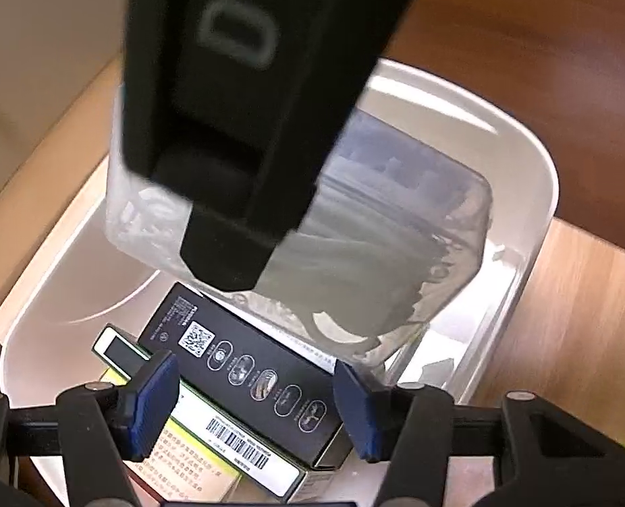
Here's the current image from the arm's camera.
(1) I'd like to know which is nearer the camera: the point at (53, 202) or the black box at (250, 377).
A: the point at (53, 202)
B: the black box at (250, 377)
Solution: B
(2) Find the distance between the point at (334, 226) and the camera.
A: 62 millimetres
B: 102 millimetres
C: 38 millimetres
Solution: B
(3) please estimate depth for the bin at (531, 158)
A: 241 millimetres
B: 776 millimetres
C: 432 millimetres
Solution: A
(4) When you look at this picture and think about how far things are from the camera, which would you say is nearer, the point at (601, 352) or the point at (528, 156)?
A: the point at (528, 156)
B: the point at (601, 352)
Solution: A
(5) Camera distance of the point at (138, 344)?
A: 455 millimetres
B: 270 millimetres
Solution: B
